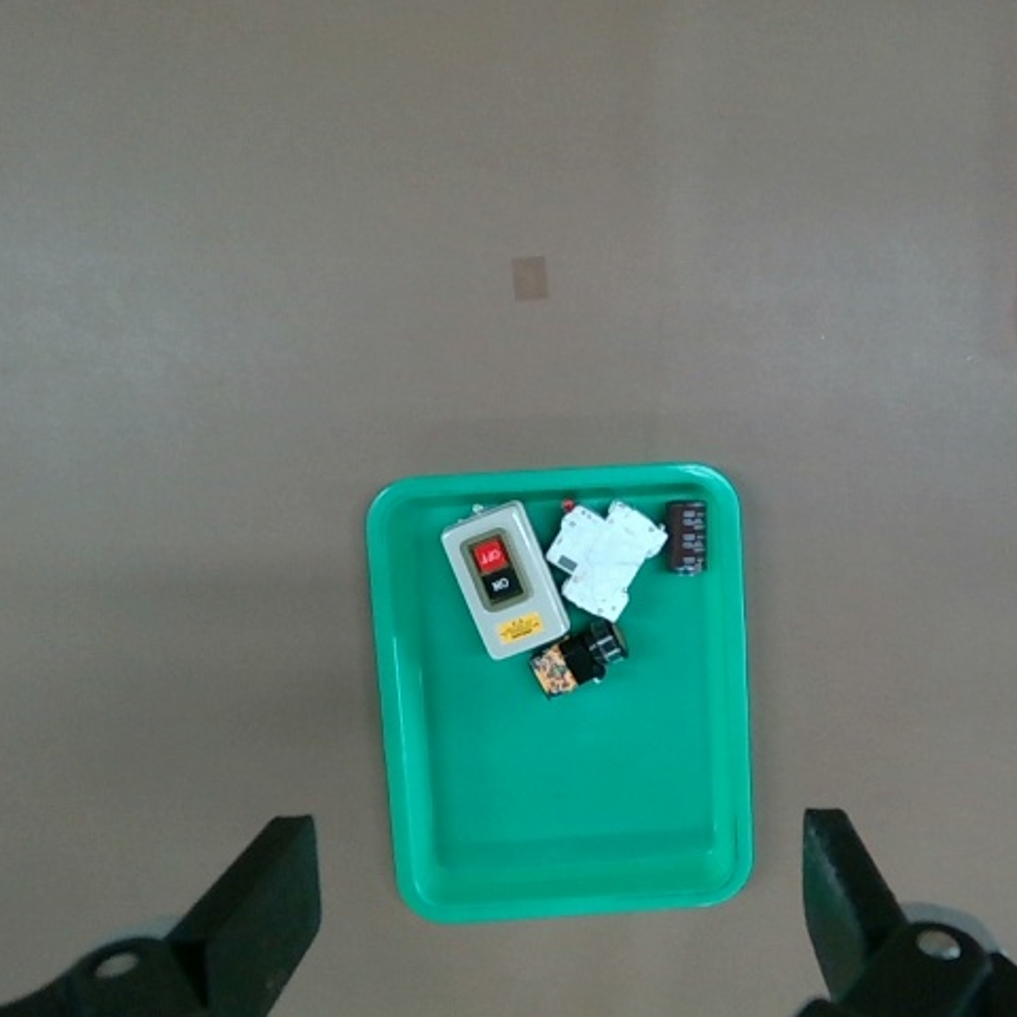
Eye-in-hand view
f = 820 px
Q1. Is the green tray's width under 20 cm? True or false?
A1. False.

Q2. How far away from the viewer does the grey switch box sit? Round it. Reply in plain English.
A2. 56 cm, roughly.

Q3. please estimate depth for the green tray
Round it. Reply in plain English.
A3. Close to 63 cm.

